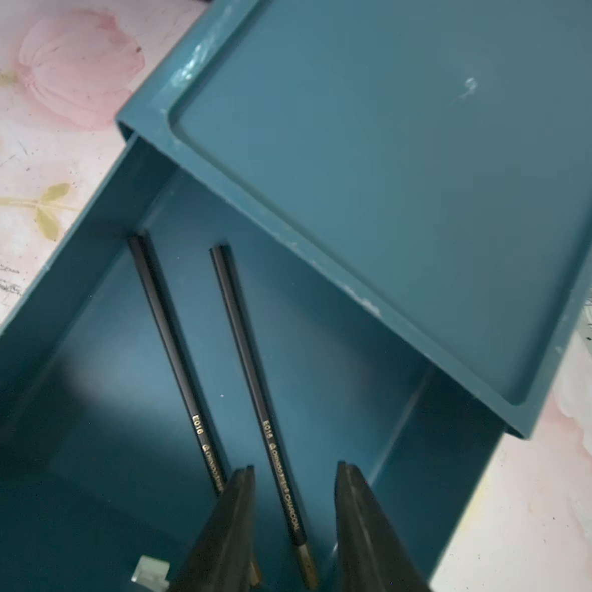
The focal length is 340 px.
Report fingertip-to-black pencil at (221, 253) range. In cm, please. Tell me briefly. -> Looks like 11.0 cm.
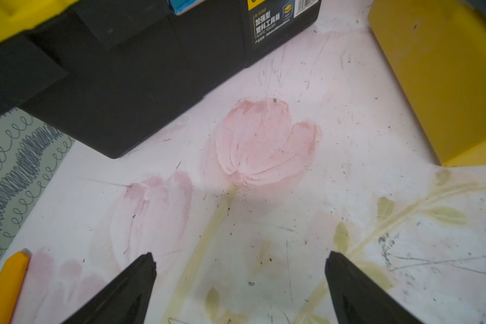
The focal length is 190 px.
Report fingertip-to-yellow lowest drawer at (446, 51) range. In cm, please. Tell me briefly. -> Looks like 21.5 cm.
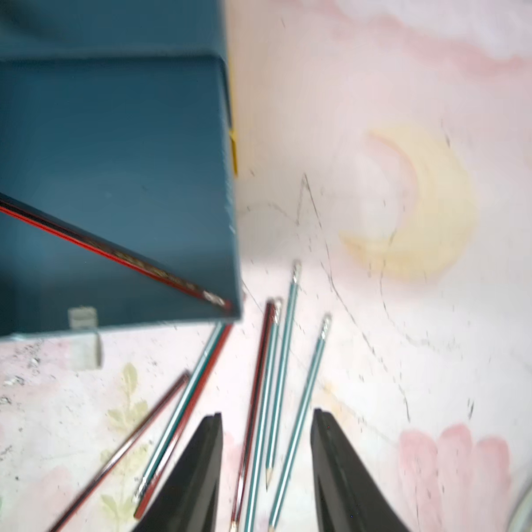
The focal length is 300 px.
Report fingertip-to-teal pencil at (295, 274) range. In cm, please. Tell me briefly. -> Looks like 19.4 cm.
